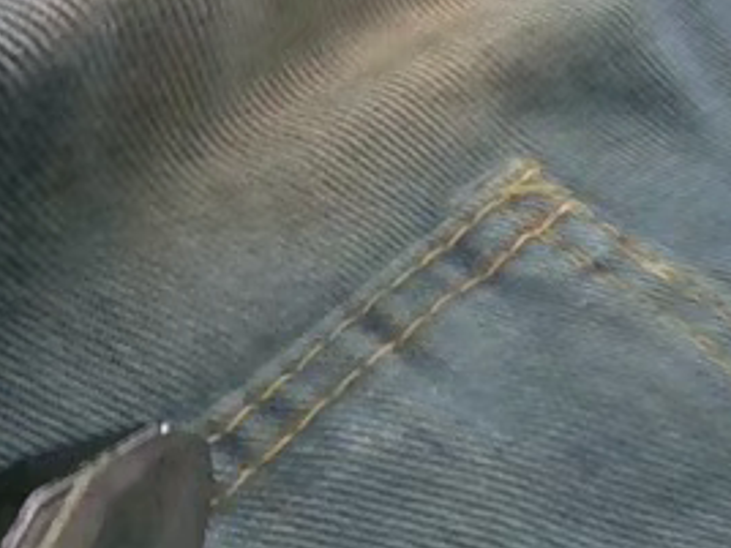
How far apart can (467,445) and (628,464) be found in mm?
18

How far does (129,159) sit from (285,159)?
20 mm

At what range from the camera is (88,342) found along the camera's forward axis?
0.348 ft

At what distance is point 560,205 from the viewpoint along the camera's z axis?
0.443 feet

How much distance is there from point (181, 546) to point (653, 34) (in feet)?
0.332

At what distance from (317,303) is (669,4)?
74 mm

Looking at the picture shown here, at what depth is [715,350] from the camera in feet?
0.403

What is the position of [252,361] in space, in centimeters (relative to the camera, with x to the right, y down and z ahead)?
(-1.2, 0.9, 11.4)

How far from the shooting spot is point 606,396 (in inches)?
4.61

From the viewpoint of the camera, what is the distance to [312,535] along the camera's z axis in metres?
0.105

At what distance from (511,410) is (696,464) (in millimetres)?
22

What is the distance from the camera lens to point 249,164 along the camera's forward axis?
124mm

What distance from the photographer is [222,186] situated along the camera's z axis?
12.1 centimetres

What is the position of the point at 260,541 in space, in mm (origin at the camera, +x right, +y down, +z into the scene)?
(-10, 26, 104)

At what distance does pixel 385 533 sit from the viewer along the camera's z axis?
105mm

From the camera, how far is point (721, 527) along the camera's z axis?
11.1cm

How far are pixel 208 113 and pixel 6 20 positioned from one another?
0.099 ft

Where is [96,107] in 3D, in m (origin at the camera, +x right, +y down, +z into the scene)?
(-0.025, -0.015, 0.105)
